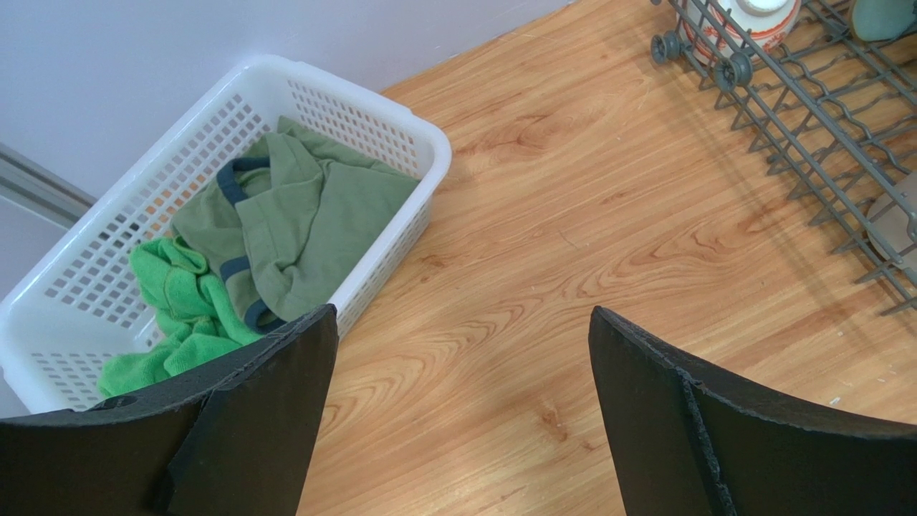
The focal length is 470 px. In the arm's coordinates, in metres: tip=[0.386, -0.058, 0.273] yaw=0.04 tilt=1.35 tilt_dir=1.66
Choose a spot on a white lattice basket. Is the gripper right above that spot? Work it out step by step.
White lattice basket: at (74, 312)
Going straight down, the gripper lands at: (527, 427)
Gap right in the picture ~ -0.399 m
Gap up in the picture ~ 0.094 m
Picture right, in the arm's axes = (cos(yaw), sin(yaw)) = (cos(0.04), sin(0.04)) = (0.999, 0.040)
Picture up, in the arm's axes = (-sin(yaw), cos(yaw)) = (-0.040, 0.999)
Move = gap right * picture right + gap up * picture up = -0.399 * (0.999, 0.040) + 0.094 * (-0.040, 0.999) = (-0.402, 0.078) m
Goal = tip + move = (0.386, -0.058) + (-0.402, 0.078) = (-0.016, 0.020) m
Distance to move = sqrt((-0.402)**2 + 0.078**2) = 0.409 m
Lined up (within 0.02 m)? 0.409 >= 0.02, so no
